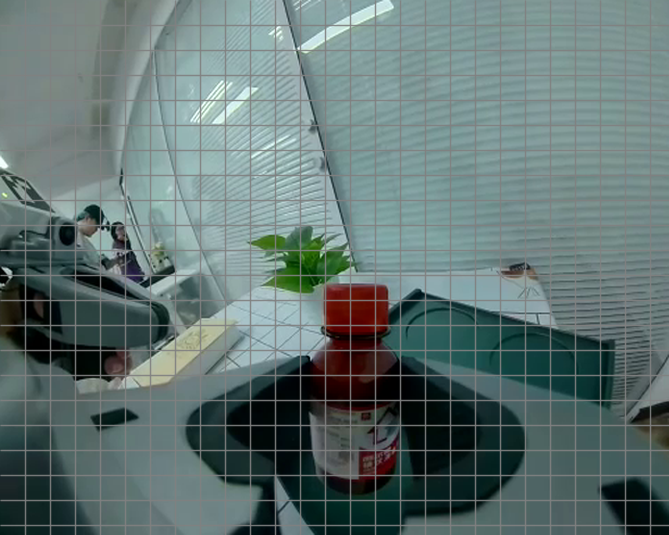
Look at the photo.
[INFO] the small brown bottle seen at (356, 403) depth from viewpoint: 9.3 centimetres
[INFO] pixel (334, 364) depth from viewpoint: 10.1 centimetres
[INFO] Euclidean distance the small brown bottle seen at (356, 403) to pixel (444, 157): 48.2 centimetres
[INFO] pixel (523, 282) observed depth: 31.9 centimetres
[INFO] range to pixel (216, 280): 130.1 centimetres
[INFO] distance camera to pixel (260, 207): 75.8 centimetres
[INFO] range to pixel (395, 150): 43.8 centimetres
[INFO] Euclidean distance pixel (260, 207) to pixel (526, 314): 82.8 centimetres
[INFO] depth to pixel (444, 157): 38.6 centimetres
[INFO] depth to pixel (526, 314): 25.3 centimetres
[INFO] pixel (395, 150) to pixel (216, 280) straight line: 131.2 centimetres
